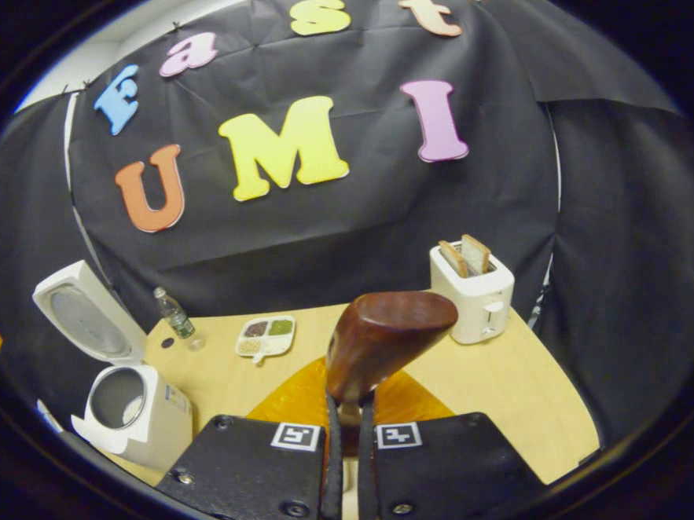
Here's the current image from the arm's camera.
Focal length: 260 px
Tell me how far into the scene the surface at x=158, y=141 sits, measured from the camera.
56.9 cm
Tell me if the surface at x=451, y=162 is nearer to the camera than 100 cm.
yes
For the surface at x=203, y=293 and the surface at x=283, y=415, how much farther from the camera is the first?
72.2 cm
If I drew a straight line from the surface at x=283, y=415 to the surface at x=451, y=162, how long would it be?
80.6 cm
